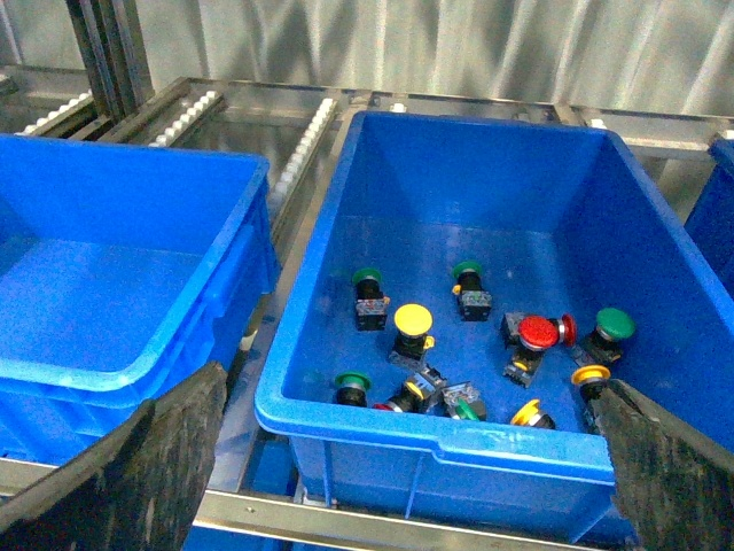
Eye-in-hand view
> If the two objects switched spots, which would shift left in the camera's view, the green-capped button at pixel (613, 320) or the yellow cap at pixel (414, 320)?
The green-capped button
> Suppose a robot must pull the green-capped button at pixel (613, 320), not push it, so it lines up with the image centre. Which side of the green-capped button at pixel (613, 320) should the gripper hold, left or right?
Left
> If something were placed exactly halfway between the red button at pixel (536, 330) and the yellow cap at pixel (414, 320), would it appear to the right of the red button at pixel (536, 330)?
No
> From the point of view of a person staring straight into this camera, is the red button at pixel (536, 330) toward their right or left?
Left
